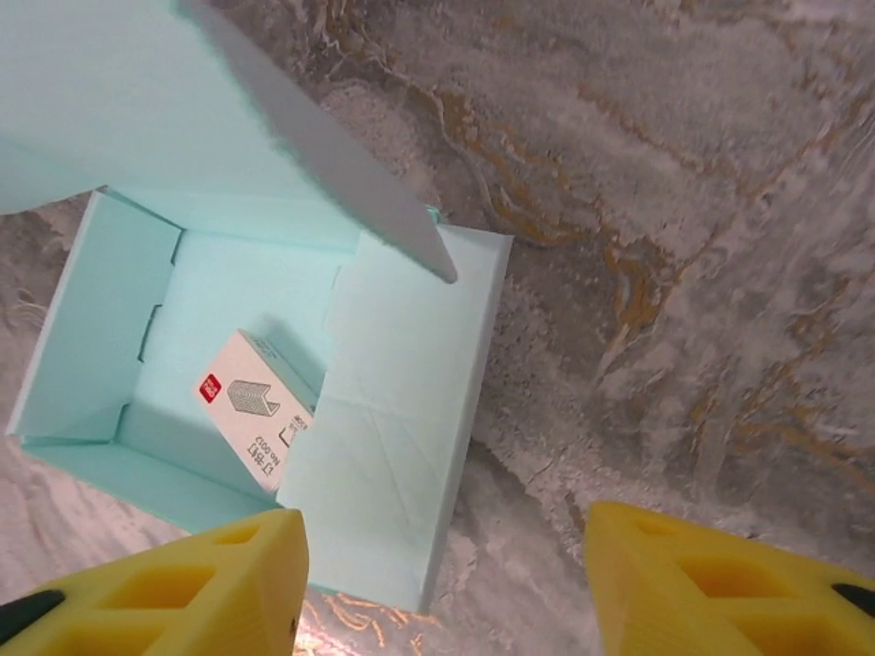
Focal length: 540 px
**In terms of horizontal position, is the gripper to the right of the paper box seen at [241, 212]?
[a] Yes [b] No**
a

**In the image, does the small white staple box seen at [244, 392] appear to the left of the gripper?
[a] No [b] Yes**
b

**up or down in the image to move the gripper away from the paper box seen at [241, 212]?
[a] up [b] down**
b

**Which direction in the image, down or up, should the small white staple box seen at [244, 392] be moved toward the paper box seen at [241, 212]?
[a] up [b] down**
a

